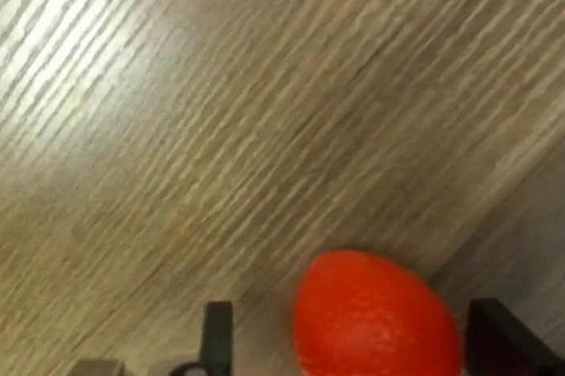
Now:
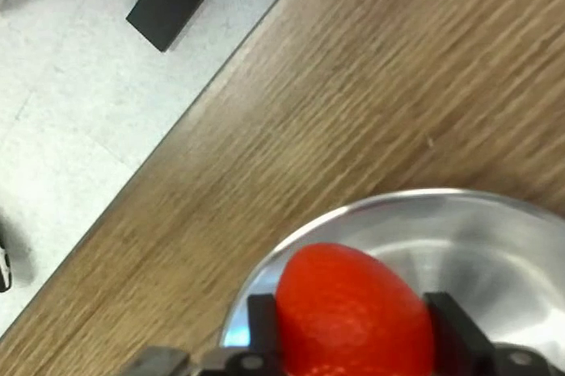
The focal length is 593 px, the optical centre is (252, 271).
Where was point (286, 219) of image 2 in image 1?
out of view
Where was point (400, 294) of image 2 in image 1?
moved
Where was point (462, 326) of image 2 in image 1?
on the gripper
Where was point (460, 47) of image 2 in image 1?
out of view
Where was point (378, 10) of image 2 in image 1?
out of view
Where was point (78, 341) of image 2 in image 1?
out of view
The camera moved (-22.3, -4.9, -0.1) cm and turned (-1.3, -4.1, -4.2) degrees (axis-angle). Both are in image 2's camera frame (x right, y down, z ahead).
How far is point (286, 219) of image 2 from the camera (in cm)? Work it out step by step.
In image 1: out of view, so can't triangulate
Estimated depth ≈ 20.4 cm
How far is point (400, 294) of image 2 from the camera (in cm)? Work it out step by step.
In image 1: it moved, so can't triangulate
Estimated depth ≈ 15.6 cm
